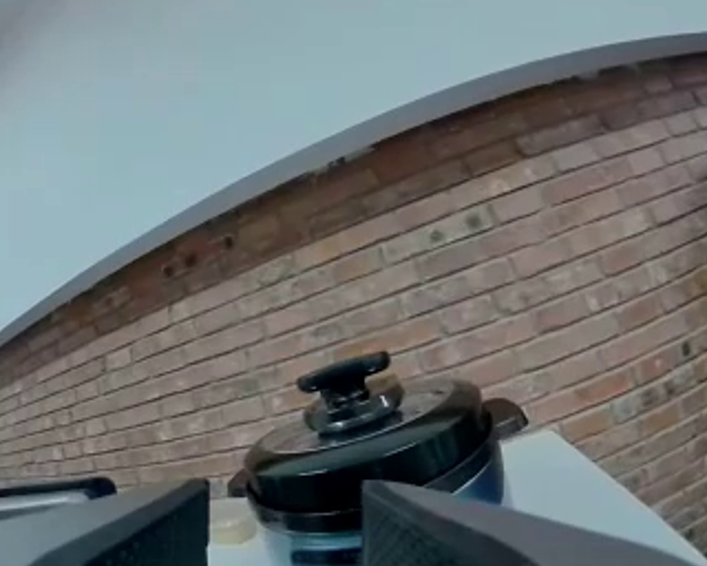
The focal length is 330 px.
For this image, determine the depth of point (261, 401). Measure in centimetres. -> 72.0
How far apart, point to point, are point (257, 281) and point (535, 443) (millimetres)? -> 684
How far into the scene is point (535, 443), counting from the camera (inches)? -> 23.4
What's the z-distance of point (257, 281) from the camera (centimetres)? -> 75.9
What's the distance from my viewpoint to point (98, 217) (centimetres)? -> 69.6
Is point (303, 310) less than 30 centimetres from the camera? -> no
